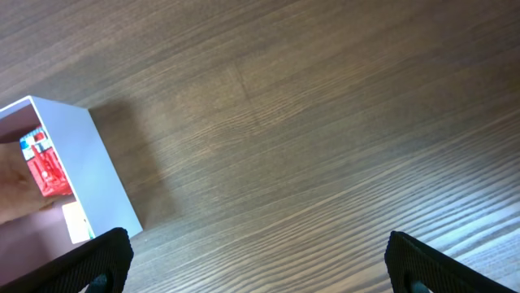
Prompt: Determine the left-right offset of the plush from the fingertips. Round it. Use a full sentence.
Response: Measured left/right from the fingertips, the plush sits 0.28 m left.

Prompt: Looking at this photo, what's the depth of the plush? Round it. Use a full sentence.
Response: From the look of it, the plush is 0.31 m from the camera.

